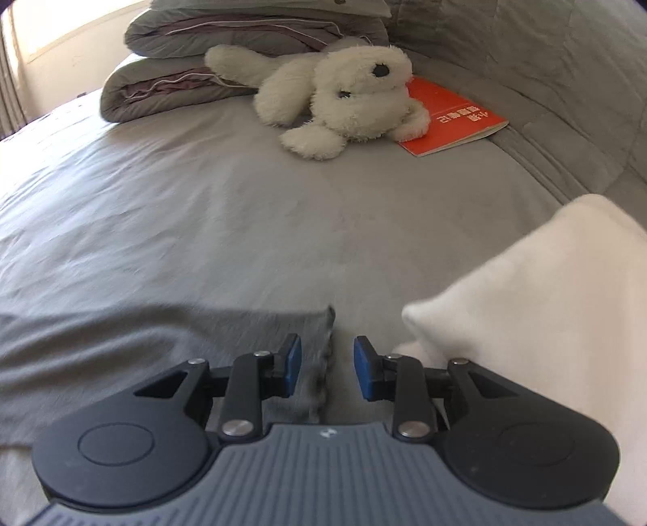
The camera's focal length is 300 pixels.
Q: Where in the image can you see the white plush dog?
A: (343, 93)
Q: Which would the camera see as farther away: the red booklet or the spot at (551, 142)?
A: Between the spot at (551, 142) and the red booklet, the one that lies farther from the camera is the red booklet.
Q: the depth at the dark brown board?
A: This image doesn't seem to have a dark brown board in it.
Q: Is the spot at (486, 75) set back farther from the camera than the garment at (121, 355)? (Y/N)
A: Y
